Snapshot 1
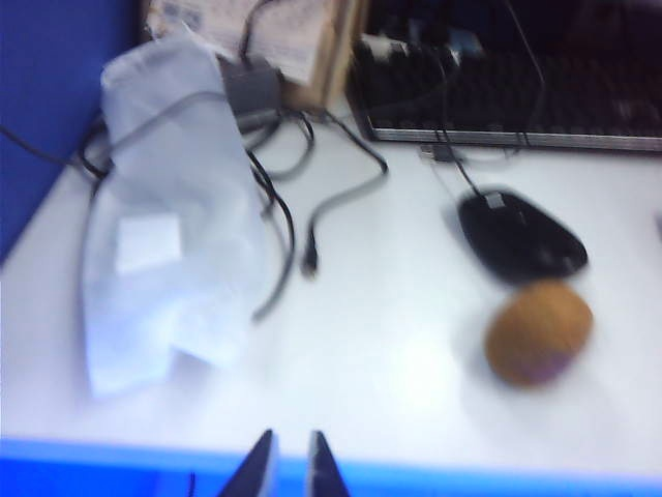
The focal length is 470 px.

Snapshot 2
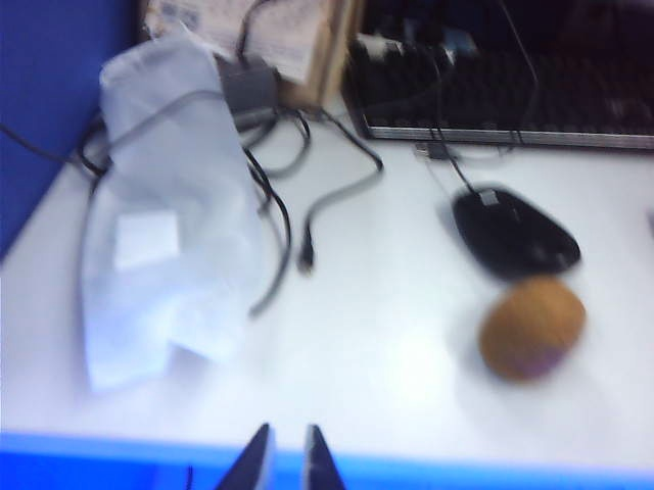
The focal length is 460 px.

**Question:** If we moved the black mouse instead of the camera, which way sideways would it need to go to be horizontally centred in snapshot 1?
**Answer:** left

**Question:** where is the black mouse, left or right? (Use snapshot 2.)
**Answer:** right

